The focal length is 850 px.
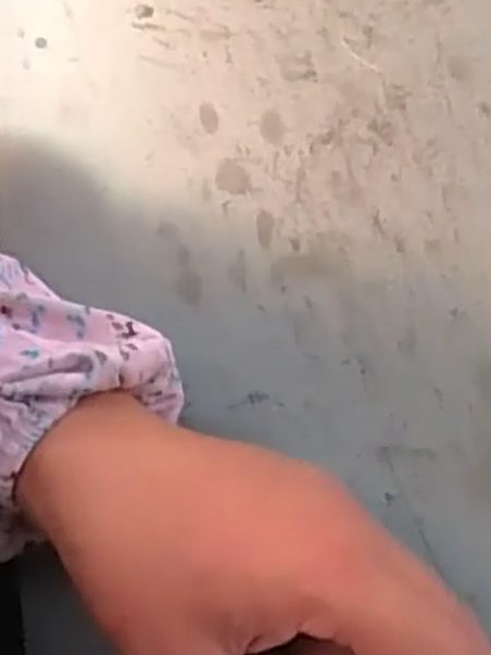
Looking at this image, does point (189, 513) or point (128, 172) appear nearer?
point (189, 513)

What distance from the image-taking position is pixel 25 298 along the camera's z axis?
0.945 ft

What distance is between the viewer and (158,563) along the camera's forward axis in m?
0.243

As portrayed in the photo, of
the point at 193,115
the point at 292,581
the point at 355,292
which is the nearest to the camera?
the point at 292,581

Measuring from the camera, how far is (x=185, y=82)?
0.382m

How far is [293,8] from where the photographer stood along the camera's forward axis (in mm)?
392

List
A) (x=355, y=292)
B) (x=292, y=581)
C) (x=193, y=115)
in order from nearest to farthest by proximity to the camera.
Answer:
(x=292, y=581) → (x=355, y=292) → (x=193, y=115)

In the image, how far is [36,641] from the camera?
30.2 cm

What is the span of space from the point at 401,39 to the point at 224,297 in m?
0.150

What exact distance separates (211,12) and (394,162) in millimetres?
115

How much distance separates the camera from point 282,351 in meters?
0.332

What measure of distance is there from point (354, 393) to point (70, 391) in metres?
0.115

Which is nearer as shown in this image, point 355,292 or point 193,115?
point 355,292

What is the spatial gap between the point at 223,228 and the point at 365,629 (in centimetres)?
17.5

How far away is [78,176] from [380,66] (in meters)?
0.143

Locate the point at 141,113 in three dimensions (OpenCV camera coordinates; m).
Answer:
(-0.046, -0.095, 0.376)

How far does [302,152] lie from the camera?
36.5 cm

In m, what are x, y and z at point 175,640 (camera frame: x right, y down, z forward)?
(-0.020, 0.088, 0.246)

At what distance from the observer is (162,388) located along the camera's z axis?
0.996 feet

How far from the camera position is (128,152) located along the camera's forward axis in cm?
36.8

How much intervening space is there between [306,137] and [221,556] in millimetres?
195

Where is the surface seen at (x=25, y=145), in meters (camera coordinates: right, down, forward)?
(-0.095, -0.080, 0.372)
